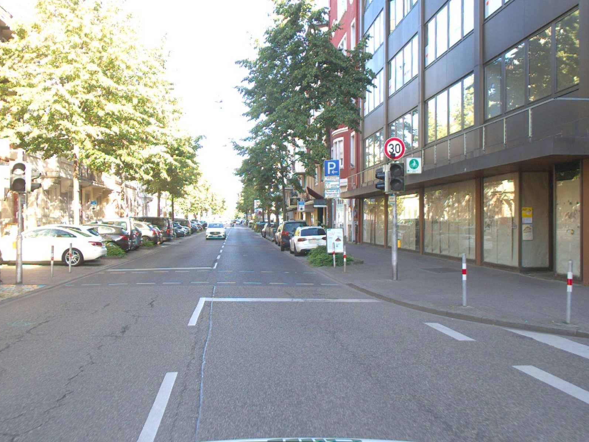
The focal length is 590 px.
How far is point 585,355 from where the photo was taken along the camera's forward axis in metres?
7.41

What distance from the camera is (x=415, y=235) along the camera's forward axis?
26747 mm

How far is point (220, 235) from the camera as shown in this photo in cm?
5518

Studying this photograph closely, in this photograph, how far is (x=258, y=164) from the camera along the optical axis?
46.9 m

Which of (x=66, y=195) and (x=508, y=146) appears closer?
(x=508, y=146)

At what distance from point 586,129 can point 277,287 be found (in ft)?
26.4

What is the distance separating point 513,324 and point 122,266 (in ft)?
56.0

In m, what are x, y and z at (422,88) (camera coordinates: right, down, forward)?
(5.42, -5.38, 25.36)

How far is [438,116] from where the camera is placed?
25648mm

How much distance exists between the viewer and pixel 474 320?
33.3 ft

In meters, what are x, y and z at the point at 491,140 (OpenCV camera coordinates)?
(6.20, -2.40, 18.81)

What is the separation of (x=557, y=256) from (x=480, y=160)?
3.08 meters

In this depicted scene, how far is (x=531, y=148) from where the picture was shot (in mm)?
13612

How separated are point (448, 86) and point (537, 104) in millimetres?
6915

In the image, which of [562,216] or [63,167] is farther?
[63,167]

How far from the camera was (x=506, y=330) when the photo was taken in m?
9.26

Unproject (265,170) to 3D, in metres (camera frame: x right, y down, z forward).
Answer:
(-2.29, -3.83, 47.49)

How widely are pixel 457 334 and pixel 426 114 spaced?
18030 mm

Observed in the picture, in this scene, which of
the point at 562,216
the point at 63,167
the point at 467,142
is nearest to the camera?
the point at 562,216

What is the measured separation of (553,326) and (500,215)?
9435 mm

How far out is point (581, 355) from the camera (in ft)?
24.3

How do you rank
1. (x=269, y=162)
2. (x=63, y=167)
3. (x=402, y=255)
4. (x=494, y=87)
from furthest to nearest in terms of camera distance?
1. (x=269, y=162)
2. (x=63, y=167)
3. (x=402, y=255)
4. (x=494, y=87)

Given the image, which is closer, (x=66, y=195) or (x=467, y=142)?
(x=467, y=142)
